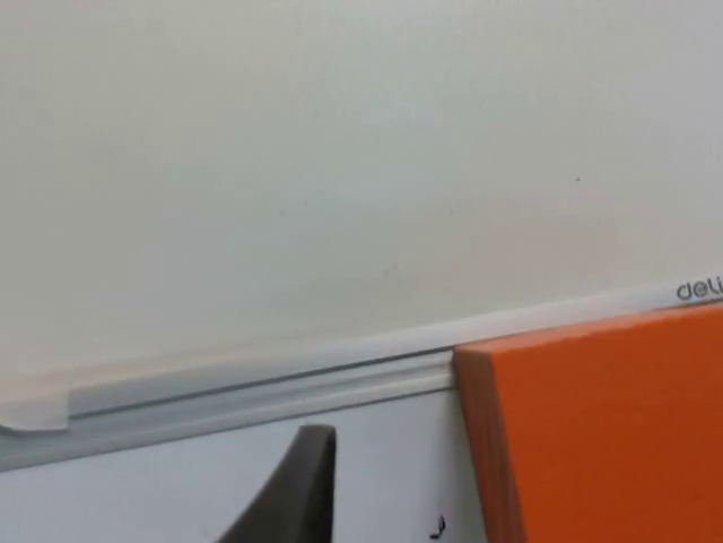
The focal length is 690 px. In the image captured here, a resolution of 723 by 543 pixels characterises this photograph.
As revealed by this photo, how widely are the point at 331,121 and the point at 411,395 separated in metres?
0.078

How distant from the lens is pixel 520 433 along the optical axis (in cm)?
12.9

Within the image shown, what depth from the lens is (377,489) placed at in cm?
17.9

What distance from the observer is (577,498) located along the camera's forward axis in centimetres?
12.7

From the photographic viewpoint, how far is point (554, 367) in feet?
0.428

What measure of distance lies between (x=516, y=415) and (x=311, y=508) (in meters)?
0.056

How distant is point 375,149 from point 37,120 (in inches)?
3.67

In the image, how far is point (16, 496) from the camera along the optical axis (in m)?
0.177

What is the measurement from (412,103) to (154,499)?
0.126 meters

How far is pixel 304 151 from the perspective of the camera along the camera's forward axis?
0.626 feet

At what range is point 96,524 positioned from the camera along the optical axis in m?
0.177

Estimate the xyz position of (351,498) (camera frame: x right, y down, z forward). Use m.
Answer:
(-0.002, 0.053, 0.178)

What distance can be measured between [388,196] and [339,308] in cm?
3.4

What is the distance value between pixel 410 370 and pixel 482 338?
0.021 meters

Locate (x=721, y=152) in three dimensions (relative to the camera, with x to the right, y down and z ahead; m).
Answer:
(0.100, -0.039, 0.192)

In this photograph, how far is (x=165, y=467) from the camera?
0.178 m

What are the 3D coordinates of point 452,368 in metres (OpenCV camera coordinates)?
(0.024, 0.020, 0.182)

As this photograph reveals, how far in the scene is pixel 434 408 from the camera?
0.594 ft
